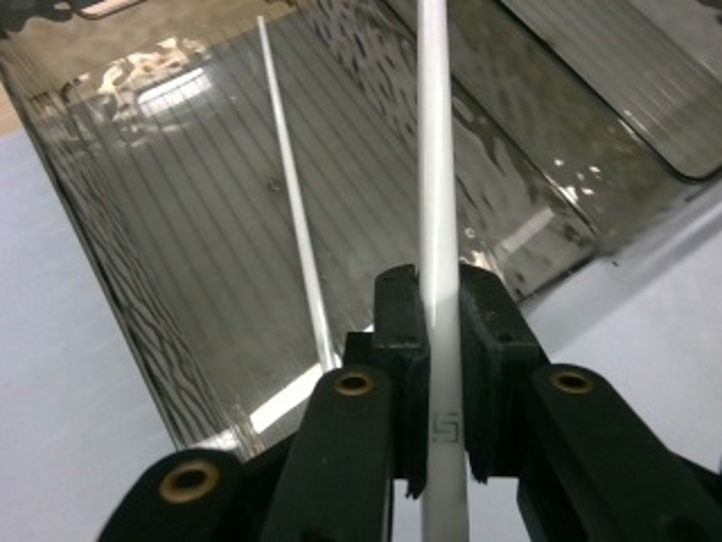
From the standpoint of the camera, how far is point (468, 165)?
0.725 ft

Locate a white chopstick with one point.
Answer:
[434,170]

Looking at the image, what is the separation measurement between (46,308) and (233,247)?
9.1 centimetres

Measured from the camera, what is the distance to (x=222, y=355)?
228 millimetres

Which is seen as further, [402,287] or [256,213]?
[256,213]

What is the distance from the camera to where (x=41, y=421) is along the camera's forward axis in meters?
0.221

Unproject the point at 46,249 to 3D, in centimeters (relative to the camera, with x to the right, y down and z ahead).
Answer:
(-15.6, -1.1, 25.2)

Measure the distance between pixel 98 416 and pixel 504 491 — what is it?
0.590ft

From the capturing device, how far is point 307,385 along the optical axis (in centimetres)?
22.2

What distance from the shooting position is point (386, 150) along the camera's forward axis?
270 mm

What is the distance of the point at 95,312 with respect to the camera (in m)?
0.239

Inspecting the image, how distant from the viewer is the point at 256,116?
27.9 centimetres

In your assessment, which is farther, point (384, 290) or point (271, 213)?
point (271, 213)

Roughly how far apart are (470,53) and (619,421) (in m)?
0.230

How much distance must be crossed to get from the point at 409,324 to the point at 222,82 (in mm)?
252

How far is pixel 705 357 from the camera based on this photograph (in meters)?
0.226

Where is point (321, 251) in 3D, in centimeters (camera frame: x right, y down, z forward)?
(-1.9, -1.0, 24.8)
